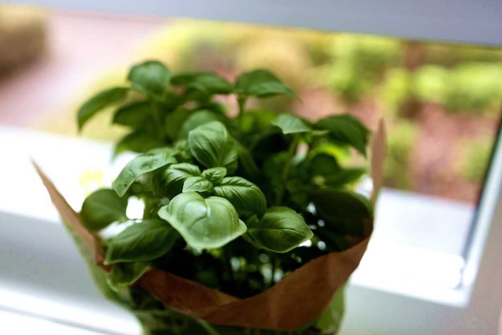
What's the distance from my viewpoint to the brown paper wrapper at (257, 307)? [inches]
17.6 in.
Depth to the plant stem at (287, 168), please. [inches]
19.4 in.
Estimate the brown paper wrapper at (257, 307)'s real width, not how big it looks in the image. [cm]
16.7 cm.
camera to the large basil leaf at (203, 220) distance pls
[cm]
37.8 cm.
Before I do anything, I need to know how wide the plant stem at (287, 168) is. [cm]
0.4 cm.
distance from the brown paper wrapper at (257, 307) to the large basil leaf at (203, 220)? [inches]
3.8 in.
